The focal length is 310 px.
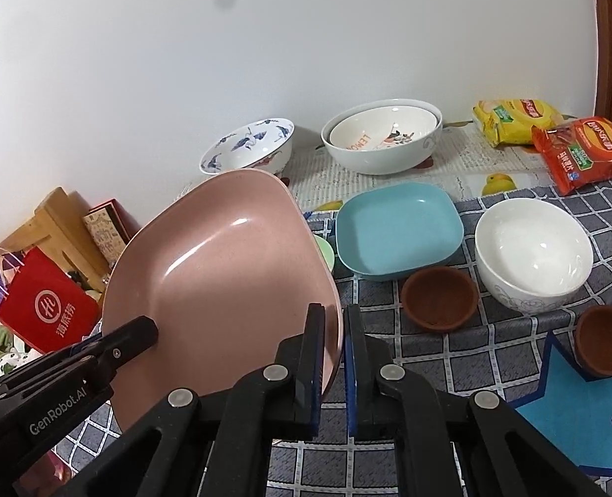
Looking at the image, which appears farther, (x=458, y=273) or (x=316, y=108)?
(x=316, y=108)

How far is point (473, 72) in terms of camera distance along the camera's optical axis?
43.7cm

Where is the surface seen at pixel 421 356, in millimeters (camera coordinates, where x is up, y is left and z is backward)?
(-98, -101, -248)

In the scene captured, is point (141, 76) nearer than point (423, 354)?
No

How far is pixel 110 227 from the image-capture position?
760 millimetres

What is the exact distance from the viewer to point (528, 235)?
10.14 inches

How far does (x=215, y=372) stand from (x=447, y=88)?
0.58 metres

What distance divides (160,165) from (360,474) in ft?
2.39

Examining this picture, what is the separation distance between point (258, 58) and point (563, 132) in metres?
0.53

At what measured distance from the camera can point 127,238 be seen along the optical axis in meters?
0.80

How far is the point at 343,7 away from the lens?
400mm

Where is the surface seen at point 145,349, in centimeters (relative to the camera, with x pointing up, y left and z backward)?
(-6.0, 9.7, -15.8)

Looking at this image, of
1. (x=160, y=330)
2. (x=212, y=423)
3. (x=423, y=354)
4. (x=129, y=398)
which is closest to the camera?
(x=212, y=423)

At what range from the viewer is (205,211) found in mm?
180

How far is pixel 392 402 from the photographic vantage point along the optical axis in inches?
2.75

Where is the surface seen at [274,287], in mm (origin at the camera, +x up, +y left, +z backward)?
(-19, 16, -152)

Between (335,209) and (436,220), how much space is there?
140 millimetres

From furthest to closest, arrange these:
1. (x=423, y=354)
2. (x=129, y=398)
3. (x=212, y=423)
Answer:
(x=423, y=354) > (x=129, y=398) > (x=212, y=423)

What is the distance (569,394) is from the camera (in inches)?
6.42

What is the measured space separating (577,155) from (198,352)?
47.9cm

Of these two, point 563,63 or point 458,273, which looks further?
point 563,63

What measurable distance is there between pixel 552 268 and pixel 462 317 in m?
0.11

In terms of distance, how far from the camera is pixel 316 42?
0.45 metres
